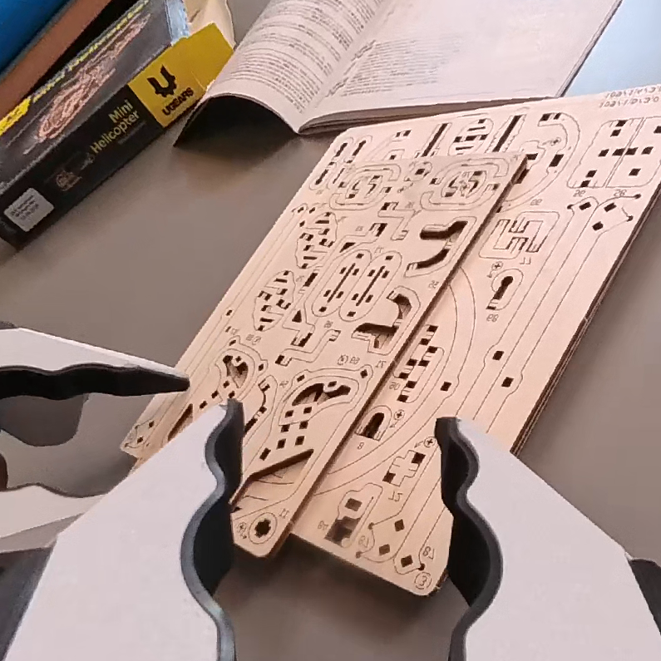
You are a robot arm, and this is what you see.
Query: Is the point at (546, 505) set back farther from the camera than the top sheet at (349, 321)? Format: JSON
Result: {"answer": false}
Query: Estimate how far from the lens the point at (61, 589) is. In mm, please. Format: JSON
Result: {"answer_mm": 82}
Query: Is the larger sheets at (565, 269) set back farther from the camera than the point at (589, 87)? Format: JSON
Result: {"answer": false}
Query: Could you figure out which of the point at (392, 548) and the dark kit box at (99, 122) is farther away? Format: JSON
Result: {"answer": "dark kit box at (99, 122)"}
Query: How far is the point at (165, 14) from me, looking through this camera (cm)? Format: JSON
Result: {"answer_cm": 54.5}
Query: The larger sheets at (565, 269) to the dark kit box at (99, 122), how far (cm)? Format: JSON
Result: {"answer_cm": 39.2}
